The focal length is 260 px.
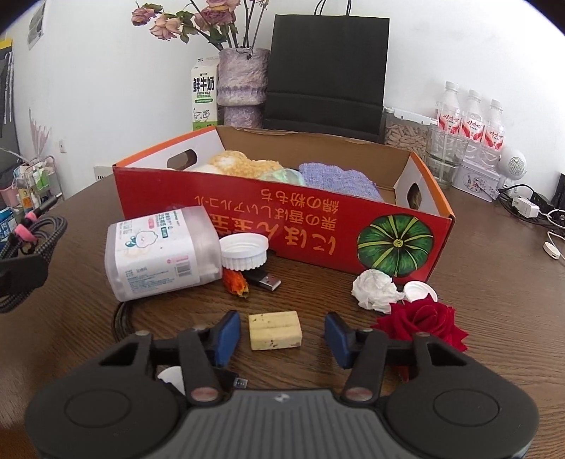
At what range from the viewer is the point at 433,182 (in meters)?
0.220

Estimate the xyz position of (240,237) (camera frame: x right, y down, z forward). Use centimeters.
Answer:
(-3.4, -1.4, 20.9)

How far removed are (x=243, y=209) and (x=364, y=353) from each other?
159mm

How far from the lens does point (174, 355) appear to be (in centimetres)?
8.3

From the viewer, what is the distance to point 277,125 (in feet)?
1.751

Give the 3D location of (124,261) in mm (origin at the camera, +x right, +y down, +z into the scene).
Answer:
(-104, 4, 150)

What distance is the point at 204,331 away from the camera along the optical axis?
97 mm

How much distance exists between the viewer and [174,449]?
0.036 metres

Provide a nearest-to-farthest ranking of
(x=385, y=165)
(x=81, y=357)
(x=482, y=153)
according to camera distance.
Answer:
(x=81, y=357), (x=385, y=165), (x=482, y=153)

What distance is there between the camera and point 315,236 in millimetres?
202

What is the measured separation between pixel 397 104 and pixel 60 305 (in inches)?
27.56

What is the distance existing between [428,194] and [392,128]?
1.019ft

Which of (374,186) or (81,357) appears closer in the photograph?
(81,357)

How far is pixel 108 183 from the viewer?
0.389 metres

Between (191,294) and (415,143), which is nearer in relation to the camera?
(191,294)

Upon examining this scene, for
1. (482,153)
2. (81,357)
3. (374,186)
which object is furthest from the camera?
(482,153)

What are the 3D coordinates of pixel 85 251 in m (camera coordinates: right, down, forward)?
(-0.215, -0.004, 0.227)

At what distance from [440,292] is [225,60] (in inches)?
24.00

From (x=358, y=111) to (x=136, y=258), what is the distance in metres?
0.487

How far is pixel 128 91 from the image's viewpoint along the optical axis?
71.6cm

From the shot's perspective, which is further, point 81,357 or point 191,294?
point 191,294

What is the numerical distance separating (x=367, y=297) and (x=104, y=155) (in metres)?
1.257

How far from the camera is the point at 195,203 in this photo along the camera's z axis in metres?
0.220
